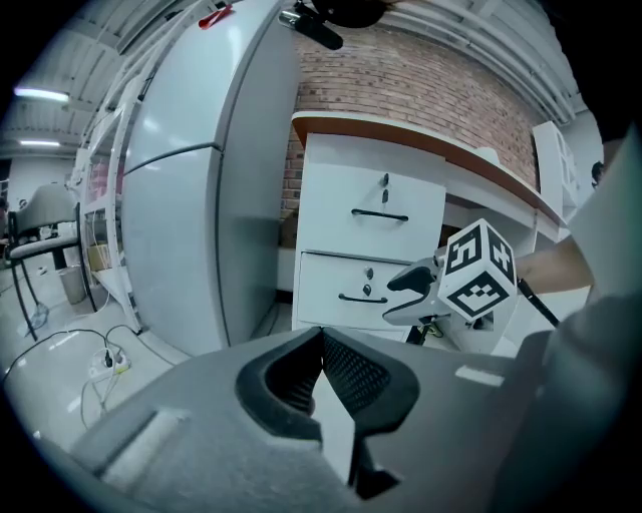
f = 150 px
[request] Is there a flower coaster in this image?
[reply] No.
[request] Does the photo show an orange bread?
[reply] No.
